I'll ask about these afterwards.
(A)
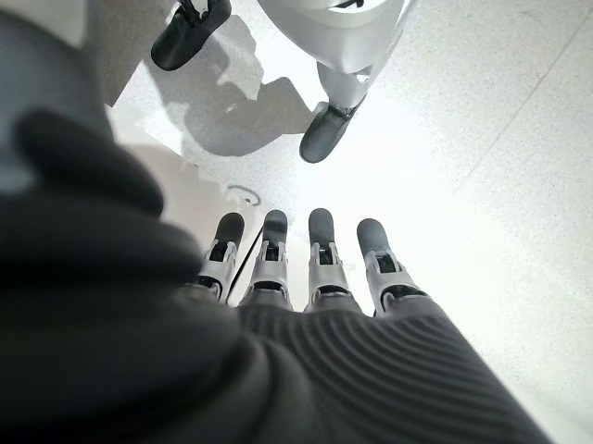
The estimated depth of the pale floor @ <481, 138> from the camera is 49 cm.
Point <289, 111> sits 51 cm from the camera.
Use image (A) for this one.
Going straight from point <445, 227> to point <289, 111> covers 37 cm.
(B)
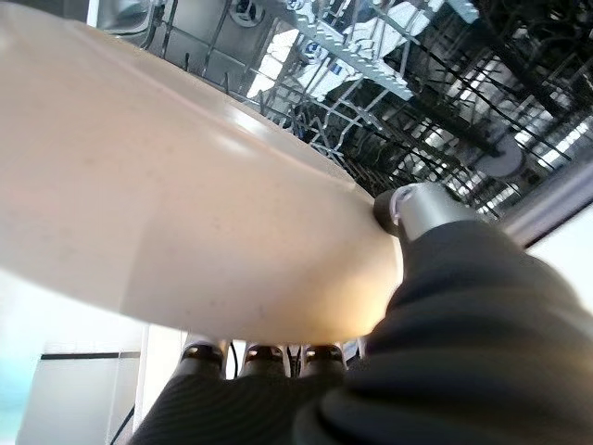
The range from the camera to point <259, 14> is 27 cm.
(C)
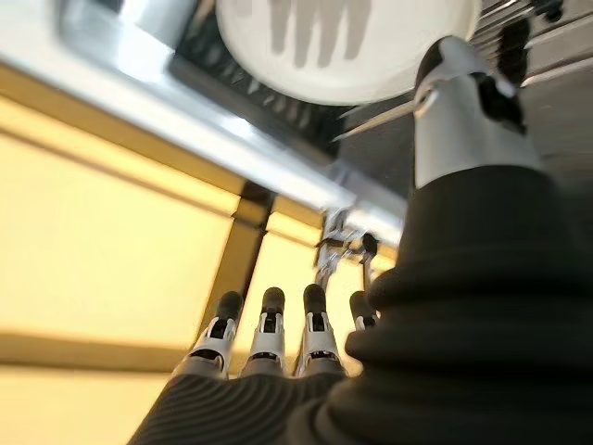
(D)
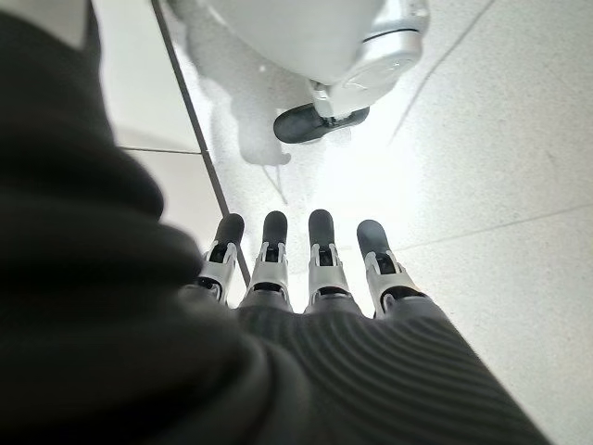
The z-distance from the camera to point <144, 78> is 37 cm.
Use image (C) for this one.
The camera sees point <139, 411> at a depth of 41 cm.
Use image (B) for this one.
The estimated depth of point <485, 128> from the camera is 43 cm.
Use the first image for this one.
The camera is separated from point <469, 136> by 50 cm.
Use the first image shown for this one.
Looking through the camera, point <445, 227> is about 52 cm away.
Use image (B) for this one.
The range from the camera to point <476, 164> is 44 cm.
